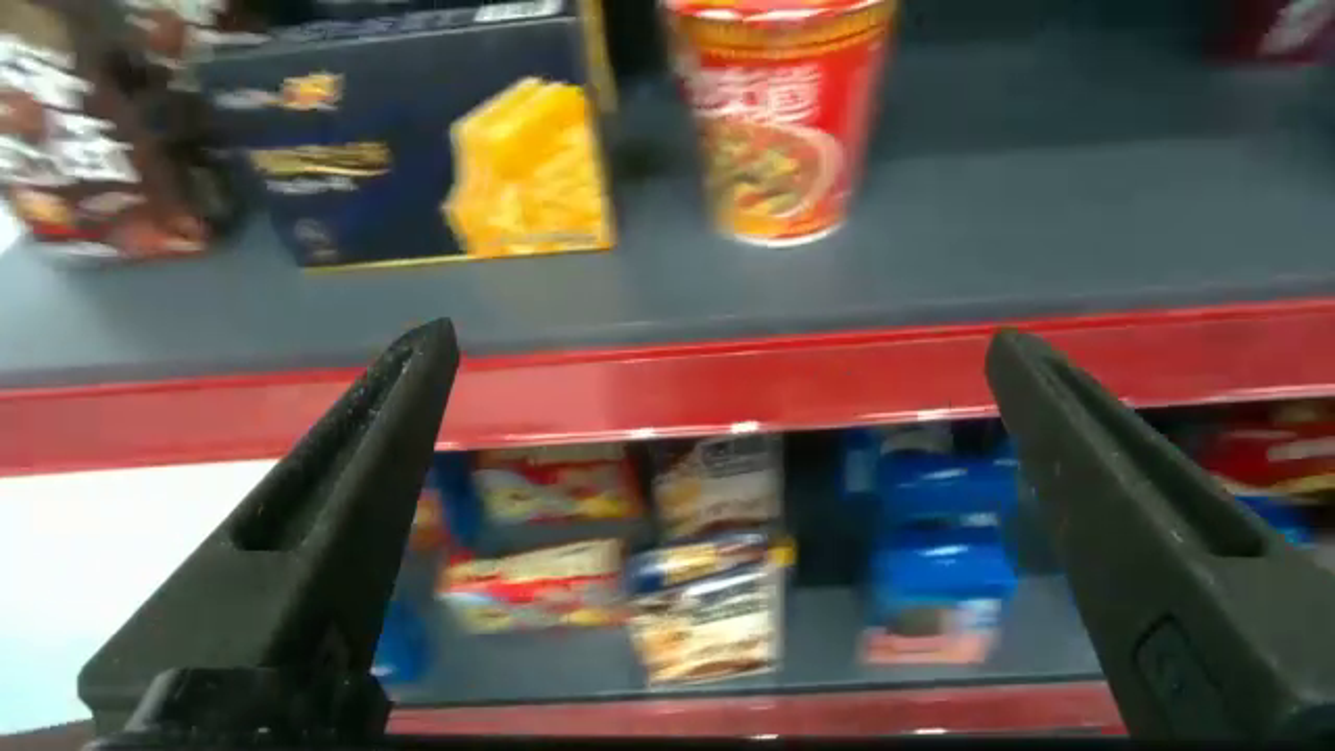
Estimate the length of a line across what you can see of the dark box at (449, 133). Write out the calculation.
Real size: about 15.8 cm
Edges: (236, 149), (598, 122)
Apparent size = sqrt((598 - 236)^2 + (149 - 122)^2) = 363 px
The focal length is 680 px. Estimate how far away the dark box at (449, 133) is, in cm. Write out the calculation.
Distance = focal length * real size / apparent size = 680 * 15.8 / 363 = 29.6 cm
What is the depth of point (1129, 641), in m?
0.08
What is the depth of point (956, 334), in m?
0.28
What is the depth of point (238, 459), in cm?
32.1
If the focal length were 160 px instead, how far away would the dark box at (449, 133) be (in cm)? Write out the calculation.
Distance = focal length * real size / apparent size = 160 * 15.8 / 363 = 7.0 cm
